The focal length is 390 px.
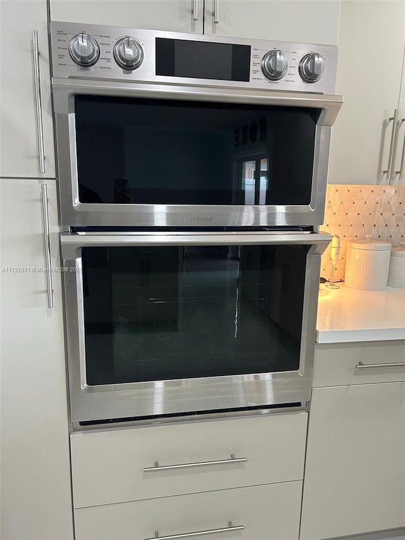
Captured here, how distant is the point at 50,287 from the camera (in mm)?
1057

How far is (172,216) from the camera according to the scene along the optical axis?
1.07 m

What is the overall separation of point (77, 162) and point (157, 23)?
1.36ft

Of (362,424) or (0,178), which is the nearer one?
(0,178)

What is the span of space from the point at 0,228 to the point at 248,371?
83cm

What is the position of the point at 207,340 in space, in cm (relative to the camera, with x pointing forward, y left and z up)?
(119, -2, -22)

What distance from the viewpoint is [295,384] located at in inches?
49.3

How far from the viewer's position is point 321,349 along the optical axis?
1.25 metres

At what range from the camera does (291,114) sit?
1073mm

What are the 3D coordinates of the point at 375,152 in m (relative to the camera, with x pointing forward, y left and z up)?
(1.47, -0.66, 0.44)

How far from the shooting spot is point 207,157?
1052mm

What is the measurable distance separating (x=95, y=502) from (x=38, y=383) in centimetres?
44

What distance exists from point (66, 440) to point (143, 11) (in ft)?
3.98

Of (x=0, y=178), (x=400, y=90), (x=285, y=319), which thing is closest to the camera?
(x=0, y=178)

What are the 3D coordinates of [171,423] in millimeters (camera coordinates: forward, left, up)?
(1212, 98, -480)

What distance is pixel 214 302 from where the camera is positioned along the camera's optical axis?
1168mm

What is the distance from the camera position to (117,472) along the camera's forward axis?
1.20 meters

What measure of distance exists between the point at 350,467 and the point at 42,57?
5.16ft

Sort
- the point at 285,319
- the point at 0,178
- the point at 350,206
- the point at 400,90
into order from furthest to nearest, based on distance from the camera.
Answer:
the point at 350,206 > the point at 400,90 > the point at 285,319 > the point at 0,178

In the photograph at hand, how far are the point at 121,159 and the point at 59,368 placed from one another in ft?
2.02

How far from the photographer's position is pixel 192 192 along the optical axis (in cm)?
107

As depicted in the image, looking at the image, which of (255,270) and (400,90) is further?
(400,90)

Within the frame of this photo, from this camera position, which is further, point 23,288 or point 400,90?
point 400,90
